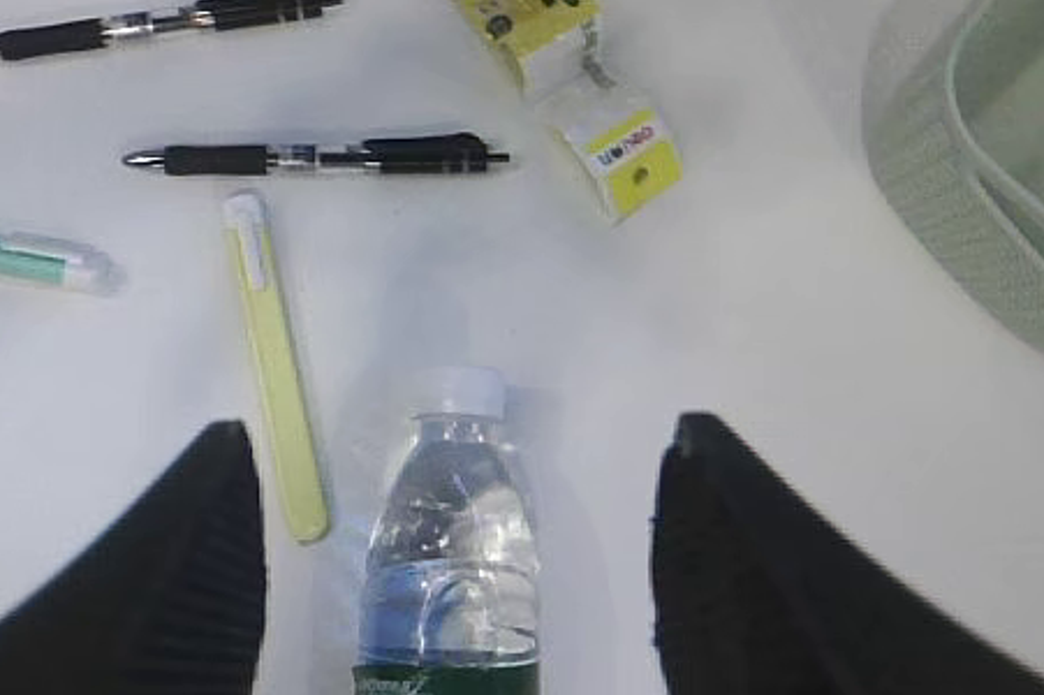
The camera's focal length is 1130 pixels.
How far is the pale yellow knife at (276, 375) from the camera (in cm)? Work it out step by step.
Real span ≈ 12.9 cm
Edge pixels: (239, 196), (311, 541)
Span in pixels = √((311 − 239)² + (541 − 196)²) = 352 px
Depth = focal length × real span ÷ span in pixels = 1130 × 12.9 ÷ 352 = 41.4 cm
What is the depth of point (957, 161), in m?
0.382
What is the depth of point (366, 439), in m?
0.421
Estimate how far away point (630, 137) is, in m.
0.445
